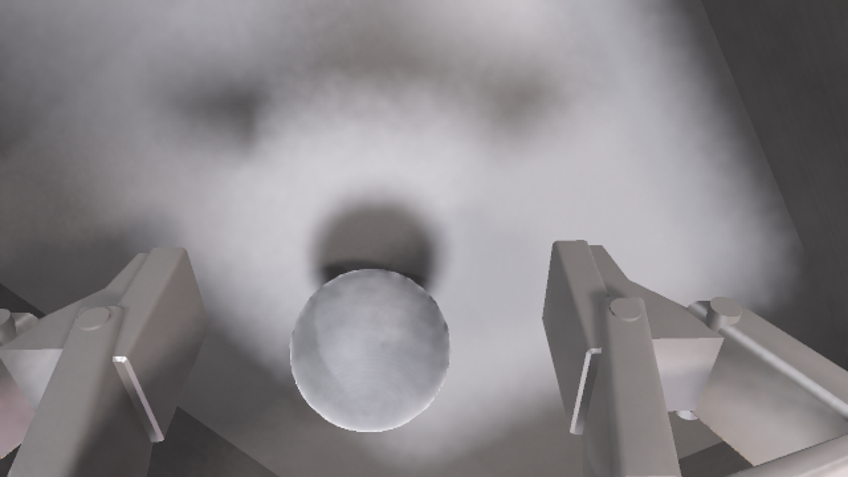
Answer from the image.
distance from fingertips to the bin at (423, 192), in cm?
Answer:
The bin at (423, 192) is 4.1 cm away.
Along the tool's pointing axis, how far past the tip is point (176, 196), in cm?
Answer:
Point (176, 196): 3.8 cm.
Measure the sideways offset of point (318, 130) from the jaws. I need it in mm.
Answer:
14 mm to the left or so.
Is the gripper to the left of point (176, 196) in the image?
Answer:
no
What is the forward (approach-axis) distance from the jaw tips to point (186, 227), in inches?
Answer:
Roughly 1.5 in ahead of the tips.
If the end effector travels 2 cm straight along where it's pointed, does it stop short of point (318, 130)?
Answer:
yes
